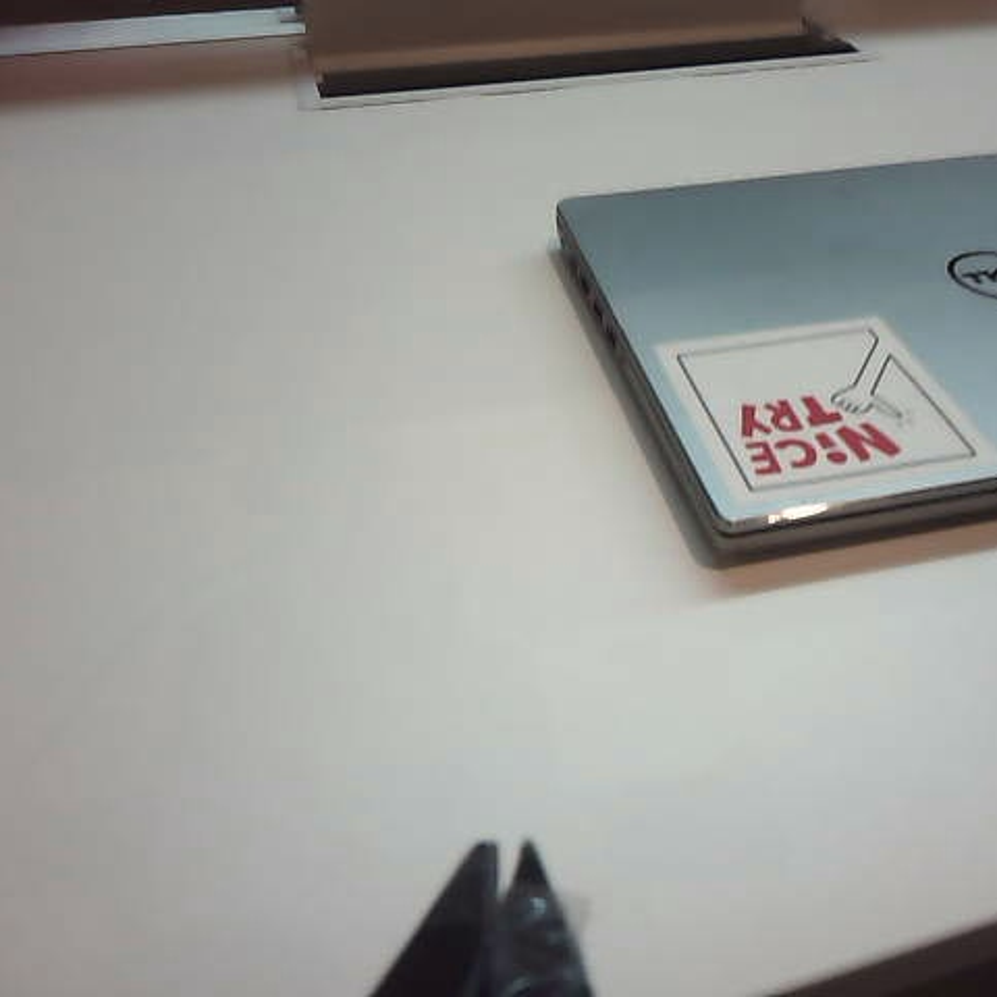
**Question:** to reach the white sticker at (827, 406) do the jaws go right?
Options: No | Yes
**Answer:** Yes

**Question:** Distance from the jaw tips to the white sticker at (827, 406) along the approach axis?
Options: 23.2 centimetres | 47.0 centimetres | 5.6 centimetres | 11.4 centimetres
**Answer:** 23.2 centimetres

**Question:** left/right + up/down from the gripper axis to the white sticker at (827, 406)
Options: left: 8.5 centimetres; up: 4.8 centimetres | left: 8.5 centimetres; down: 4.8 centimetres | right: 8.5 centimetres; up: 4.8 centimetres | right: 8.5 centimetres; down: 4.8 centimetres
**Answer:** right: 8.5 centimetres; down: 4.8 centimetres

